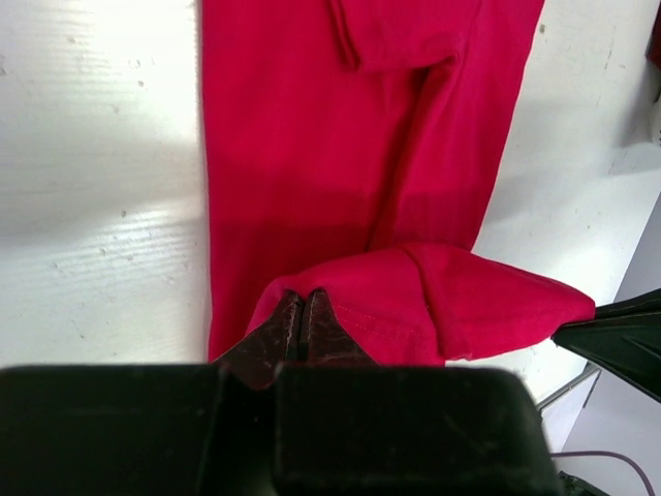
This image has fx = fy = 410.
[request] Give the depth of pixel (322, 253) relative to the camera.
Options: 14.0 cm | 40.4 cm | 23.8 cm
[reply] 23.8 cm
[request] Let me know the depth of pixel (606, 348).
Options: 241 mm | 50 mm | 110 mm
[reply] 241 mm
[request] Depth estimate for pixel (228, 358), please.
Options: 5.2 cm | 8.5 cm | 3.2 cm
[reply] 8.5 cm
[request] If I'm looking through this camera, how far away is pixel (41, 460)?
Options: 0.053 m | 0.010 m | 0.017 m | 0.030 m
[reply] 0.030 m
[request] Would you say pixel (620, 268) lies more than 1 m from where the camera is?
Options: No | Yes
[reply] No
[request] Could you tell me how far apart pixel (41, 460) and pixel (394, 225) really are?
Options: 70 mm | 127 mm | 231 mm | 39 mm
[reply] 231 mm
